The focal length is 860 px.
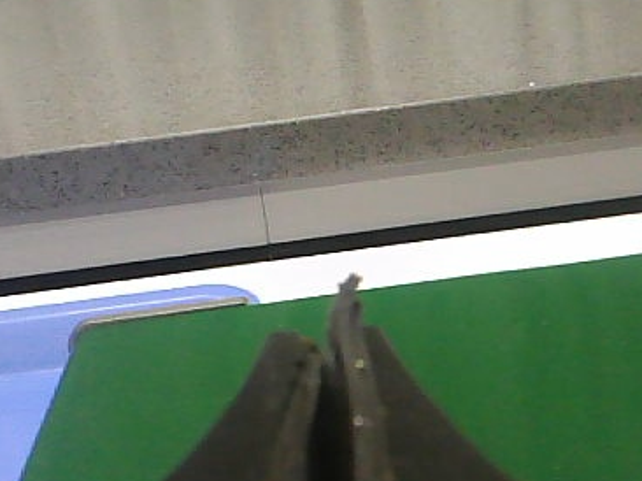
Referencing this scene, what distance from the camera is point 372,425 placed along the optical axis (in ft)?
0.283

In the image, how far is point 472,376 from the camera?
0.324 m

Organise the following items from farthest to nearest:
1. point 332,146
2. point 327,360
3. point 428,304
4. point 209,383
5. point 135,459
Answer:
point 332,146 > point 428,304 > point 209,383 > point 135,459 > point 327,360

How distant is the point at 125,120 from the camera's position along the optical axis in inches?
21.94

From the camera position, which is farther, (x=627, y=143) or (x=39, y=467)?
(x=627, y=143)

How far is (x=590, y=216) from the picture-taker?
581mm

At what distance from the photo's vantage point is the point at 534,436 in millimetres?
292

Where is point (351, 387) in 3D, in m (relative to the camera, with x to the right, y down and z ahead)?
(0.003, 0.016, 0.094)

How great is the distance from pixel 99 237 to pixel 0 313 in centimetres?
9.2

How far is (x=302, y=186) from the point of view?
0.548 metres

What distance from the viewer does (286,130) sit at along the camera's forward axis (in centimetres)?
52.5

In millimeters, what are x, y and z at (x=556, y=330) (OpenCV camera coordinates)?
(93, 35, 342)

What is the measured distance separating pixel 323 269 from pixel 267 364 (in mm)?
449

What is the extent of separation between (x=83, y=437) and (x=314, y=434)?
0.246 meters

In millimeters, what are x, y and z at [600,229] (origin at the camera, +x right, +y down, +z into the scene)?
(180, -8, 555)

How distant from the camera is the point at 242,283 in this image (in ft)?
1.789

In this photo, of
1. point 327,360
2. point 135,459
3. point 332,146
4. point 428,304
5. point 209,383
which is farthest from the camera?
point 332,146

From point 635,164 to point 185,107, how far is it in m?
0.298

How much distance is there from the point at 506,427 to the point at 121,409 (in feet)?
0.473

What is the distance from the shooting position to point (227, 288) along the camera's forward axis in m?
0.481

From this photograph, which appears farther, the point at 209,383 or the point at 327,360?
the point at 209,383

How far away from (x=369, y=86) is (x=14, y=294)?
27.1cm
